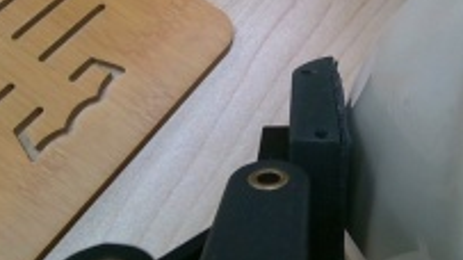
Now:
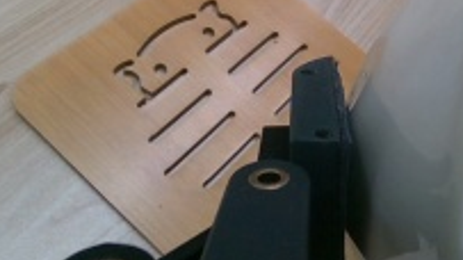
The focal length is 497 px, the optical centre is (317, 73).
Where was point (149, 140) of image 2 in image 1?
out of view
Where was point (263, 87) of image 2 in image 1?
[29, 31]
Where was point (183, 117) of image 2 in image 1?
out of view
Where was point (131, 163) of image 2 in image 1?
out of view
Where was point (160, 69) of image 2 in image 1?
out of view
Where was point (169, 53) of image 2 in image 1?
out of view
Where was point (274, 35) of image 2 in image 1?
out of view
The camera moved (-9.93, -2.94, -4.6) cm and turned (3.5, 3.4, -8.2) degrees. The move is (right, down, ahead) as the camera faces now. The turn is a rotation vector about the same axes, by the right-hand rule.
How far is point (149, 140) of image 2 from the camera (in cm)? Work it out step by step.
Match in image 1: out of view, so can't triangulate
Depth ≈ 20.9 cm
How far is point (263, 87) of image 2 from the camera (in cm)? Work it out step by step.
Match in image 1: (29, 31)
Lens distortion: small
Corrected for the turn = (29, 31) rotated by (-3.5, -3.4, 8.2) degrees = (-3, 16)
Parallax in x = -3 - 263 = -266 px
Pixels from centre = -3 - 317 = -320 px
Depth = (focal length * move right - pixels from centre * move ahead) / parallax = (497 * (-9.93) - (-320) * (-4.6)) / (-266) = (-4935.21 - 1472) / (-266) = -6407.21 / (-266) = 24.1 cm
